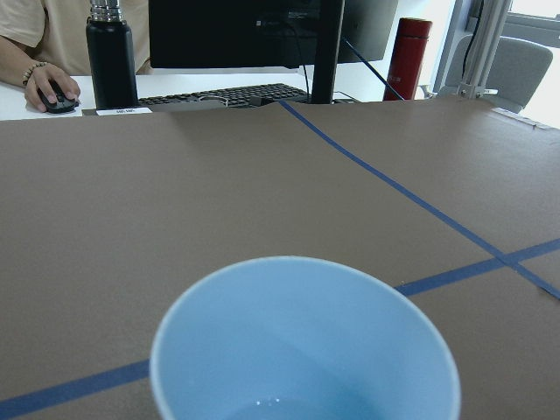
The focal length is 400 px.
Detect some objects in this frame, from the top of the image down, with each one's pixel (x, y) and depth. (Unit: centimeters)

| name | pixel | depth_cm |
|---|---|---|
| black computer monitor | [184, 33] | 61.8 |
| red thermos bottle | [412, 34] | 76.6 |
| black bottle | [109, 41] | 64.3 |
| black keyboard | [248, 96] | 95.6 |
| light blue cup | [275, 338] | 16.3 |

